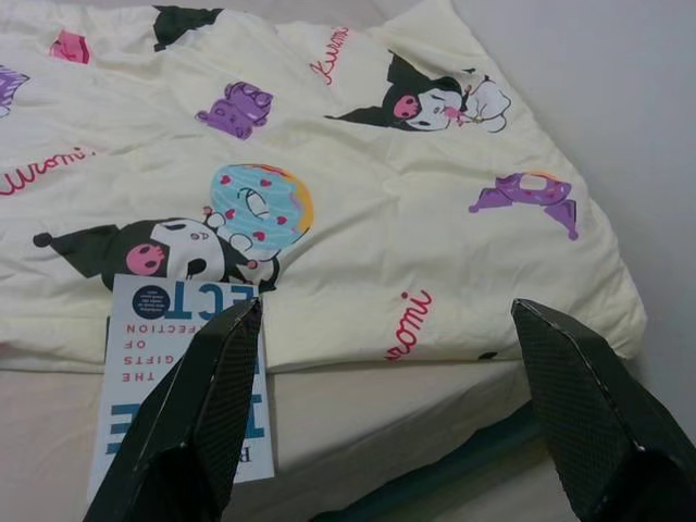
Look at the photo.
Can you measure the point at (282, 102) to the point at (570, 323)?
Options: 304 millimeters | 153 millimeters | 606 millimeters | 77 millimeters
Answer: 606 millimeters
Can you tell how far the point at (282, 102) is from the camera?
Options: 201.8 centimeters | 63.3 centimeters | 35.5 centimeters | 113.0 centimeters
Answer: 63.3 centimeters
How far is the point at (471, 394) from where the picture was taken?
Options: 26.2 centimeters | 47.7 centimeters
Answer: 47.7 centimeters
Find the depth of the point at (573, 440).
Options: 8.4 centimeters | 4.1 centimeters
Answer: 8.4 centimeters
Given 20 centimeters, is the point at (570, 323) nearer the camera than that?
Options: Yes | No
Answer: Yes
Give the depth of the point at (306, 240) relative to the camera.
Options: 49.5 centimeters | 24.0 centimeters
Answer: 49.5 centimeters
